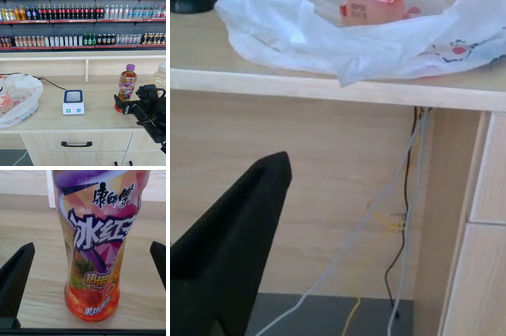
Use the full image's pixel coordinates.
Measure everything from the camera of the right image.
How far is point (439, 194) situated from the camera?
25.00 inches

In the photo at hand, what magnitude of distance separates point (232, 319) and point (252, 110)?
0.83 metres

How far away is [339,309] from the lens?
1178 mm

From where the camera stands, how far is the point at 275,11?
0.924 ft

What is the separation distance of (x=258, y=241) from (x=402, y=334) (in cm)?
110.3

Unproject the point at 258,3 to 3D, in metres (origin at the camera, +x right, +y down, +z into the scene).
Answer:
(-0.050, -0.107, 0.281)

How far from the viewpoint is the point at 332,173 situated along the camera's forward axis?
958mm

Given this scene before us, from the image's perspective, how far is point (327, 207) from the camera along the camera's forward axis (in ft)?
3.37

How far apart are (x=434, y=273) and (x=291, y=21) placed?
484mm

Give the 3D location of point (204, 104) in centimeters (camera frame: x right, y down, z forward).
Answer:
(-27.0, -13.0, 91.4)

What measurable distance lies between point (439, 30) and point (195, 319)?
0.28 m

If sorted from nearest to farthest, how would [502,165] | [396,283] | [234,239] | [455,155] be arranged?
[234,239] → [502,165] → [455,155] → [396,283]

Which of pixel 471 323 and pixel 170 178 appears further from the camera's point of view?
pixel 170 178

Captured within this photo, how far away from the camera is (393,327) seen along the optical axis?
1.12 meters

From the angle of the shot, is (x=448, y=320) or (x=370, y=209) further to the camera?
(x=370, y=209)

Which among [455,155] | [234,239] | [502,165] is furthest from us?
[455,155]

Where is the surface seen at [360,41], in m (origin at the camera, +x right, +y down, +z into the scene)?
(0.016, -0.084, 0.274)

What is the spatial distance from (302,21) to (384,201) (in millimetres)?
730

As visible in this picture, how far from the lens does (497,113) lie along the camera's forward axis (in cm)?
34.4

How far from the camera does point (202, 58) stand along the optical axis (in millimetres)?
391

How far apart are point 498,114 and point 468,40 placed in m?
0.07

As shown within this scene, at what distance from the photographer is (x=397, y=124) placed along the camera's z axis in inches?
33.36

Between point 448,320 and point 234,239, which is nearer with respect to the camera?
point 234,239
